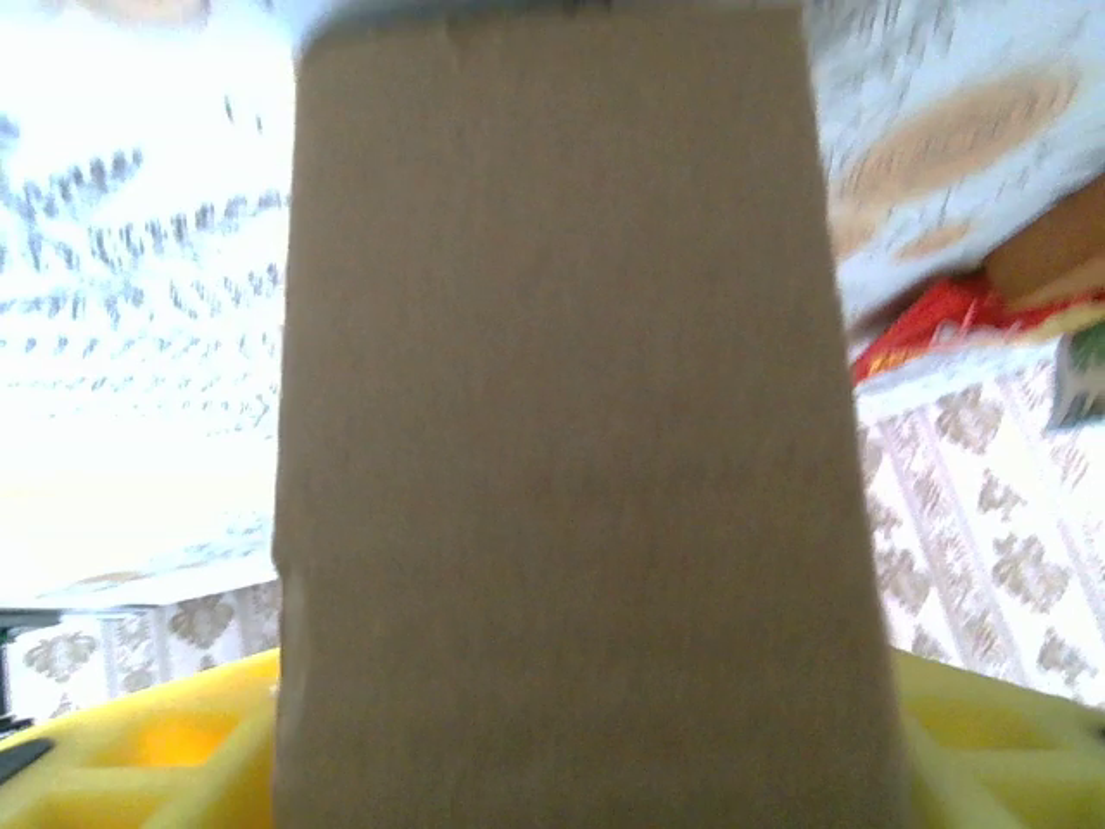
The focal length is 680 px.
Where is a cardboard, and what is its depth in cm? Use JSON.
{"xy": [553, 432], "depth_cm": 5.7}
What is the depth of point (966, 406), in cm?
57.9
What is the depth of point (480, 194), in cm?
6.1
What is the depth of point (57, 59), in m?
0.06
